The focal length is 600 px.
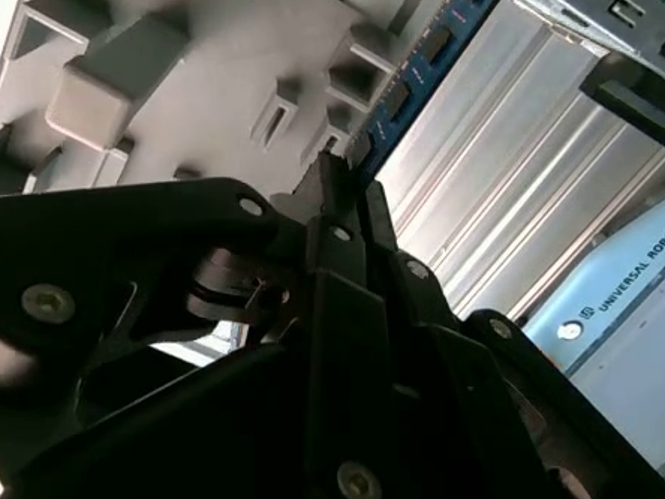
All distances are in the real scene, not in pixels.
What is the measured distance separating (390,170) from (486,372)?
1.017ft

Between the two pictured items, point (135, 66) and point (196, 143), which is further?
point (196, 143)

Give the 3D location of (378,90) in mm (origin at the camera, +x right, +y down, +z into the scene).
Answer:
(25, -88, 331)

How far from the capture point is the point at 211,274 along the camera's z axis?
0.361 ft

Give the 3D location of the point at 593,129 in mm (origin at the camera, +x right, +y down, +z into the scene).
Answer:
(168, -77, 388)

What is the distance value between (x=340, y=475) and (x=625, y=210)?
0.408m

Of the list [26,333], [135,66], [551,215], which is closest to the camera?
[26,333]

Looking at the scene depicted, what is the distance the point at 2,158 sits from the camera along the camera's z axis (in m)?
0.373

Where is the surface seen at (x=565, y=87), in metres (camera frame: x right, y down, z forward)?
(0.144, -0.101, 0.373)

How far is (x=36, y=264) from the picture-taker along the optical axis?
7.8cm

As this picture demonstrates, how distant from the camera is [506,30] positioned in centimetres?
35.3

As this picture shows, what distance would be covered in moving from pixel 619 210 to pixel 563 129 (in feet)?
0.253

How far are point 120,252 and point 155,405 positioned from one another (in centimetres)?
2.8

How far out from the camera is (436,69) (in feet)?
0.488

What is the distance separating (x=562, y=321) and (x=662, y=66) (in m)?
0.257

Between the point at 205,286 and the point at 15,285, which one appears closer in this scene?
the point at 15,285

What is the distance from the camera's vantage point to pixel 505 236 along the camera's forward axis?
428mm

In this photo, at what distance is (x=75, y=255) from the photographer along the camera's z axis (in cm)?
8.3

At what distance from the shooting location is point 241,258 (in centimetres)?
11.0

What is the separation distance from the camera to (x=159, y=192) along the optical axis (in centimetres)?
10.6

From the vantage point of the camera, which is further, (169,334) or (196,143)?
(196,143)

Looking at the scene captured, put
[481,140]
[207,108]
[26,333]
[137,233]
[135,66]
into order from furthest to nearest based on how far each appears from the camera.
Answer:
[481,140]
[207,108]
[135,66]
[137,233]
[26,333]
